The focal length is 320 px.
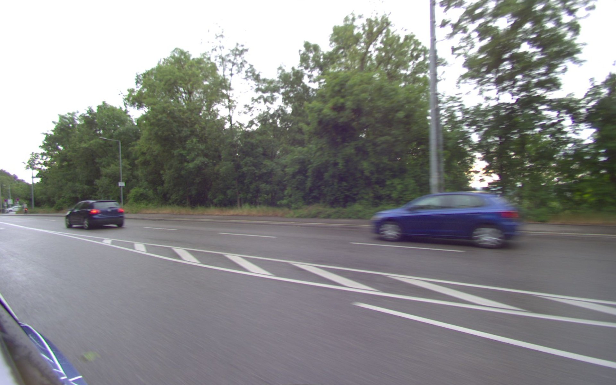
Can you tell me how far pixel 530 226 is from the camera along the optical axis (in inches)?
295

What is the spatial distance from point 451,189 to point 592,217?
19.7 ft

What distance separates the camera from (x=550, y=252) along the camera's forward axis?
721 centimetres

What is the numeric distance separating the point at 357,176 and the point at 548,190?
8.65 metres

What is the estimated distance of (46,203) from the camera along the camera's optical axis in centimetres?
5389

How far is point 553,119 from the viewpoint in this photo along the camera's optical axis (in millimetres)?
12759

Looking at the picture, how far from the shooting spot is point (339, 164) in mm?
17179

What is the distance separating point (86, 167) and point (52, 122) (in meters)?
11.3

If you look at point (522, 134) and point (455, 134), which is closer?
point (522, 134)

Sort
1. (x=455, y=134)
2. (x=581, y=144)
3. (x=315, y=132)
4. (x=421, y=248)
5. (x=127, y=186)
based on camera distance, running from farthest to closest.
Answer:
(x=127, y=186)
(x=315, y=132)
(x=455, y=134)
(x=581, y=144)
(x=421, y=248)

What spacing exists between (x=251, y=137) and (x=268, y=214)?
6.59 m

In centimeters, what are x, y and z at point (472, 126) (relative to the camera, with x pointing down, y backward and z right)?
(-271, -1376, 727)

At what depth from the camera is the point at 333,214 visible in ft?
55.5

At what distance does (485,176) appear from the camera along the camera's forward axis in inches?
562

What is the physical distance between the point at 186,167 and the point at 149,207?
10822mm

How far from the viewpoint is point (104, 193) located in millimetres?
39982

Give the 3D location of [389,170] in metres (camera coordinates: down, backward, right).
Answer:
(-1.08, -16.85, 4.57)

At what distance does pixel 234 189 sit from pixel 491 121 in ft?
61.3

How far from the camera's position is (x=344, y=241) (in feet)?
32.9

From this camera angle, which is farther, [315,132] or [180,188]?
[180,188]

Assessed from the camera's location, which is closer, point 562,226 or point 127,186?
point 562,226

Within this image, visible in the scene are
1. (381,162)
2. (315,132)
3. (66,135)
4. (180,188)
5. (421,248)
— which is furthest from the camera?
(66,135)

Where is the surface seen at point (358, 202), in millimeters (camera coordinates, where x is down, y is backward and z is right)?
(585, -17344, 2970)
